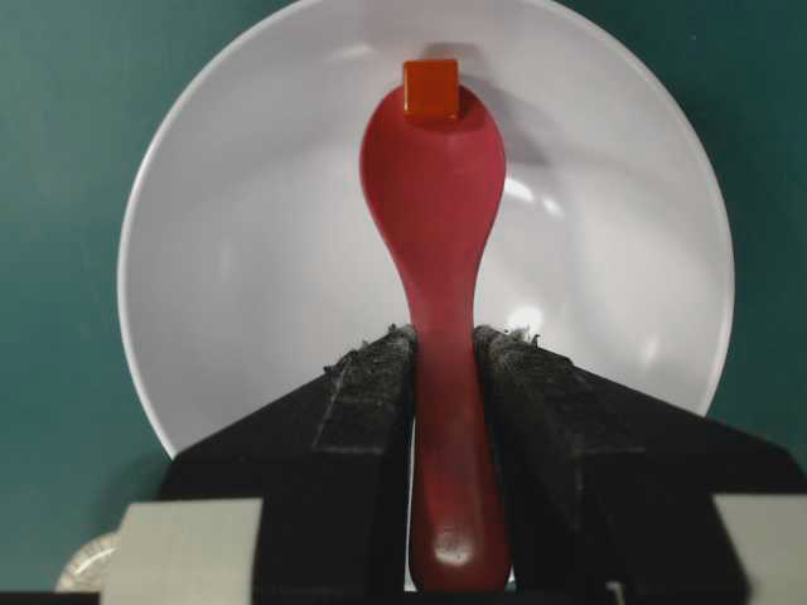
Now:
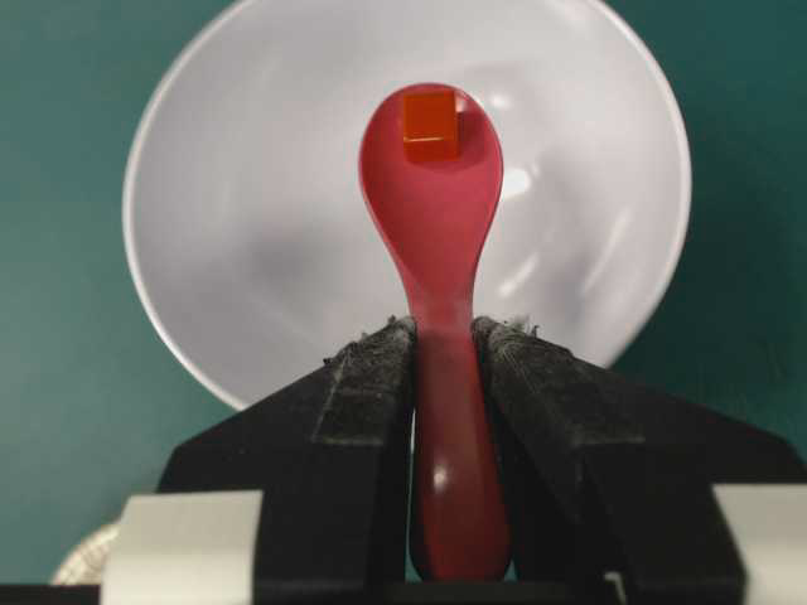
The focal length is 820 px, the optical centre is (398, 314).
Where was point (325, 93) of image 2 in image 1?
[348, 106]
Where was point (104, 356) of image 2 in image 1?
[103, 329]
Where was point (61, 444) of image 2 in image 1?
[64, 412]
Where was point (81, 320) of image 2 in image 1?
[79, 288]
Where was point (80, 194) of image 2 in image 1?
[73, 140]
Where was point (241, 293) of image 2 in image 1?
[240, 341]
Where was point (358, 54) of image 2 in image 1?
[390, 69]
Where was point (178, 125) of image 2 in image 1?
[177, 172]
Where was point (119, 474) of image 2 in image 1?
[120, 450]
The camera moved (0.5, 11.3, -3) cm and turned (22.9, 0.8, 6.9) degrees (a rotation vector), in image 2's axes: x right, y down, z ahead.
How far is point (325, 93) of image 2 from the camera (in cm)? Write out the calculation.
In image 1: (348, 106)
Lens distortion: small
Without the rotation = (348, 106) rotated by (-22.9, -0.8, -6.9) degrees = (333, 446)
Disparity in y = 446 - 93 = 353 px
Pixels from centre = 446 - 314 = 132 px
Depth = (focal length * move down - pixels from centre * move ahead) / disparity = (820 * 11.3 - 132 * (-3)) / 353 = (9266 - (-396)) / 353 = 9662 / 353 = 27.4 cm
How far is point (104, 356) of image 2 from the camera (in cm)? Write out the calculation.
In image 1: (103, 329)
Lens distortion: small
Without the rotation = (103, 329) rotated by (-22.9, -0.8, -6.9) degrees = (84, 721)
Disparity in y = 721 - 356 = 365 px
Pixels from centre = 721 - 314 = 407 px
Depth = (focal length * move down - pixels from centre * move ahead) / disparity = (820 * 11.3 - 407 * (-3)) / 365 = (9266 - (-1221)) / 365 = 10487 / 365 = 28.7 cm
